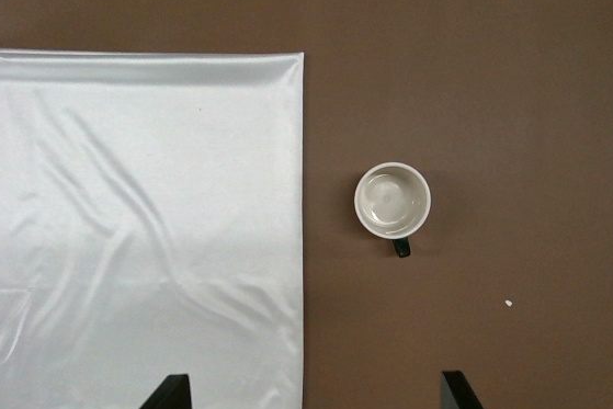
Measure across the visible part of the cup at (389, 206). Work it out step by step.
True size: about 10.3 cm
Edge pixels: (377, 234), (408, 165)
Apparent size = sqrt((408 - 377)^2 + (234 - 165)^2) = 76 px
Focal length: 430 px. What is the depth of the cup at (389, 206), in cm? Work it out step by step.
Depth = focal length * true size / apparent size = 430 * 10.3 / 76 = 58.3 cm
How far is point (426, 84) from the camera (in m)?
0.595
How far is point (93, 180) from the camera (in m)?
0.616
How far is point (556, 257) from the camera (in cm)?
61.1
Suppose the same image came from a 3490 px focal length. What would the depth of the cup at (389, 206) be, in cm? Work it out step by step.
Depth = focal length * true size / apparent size = 3490 * 10.3 / 76 = 473.0 cm
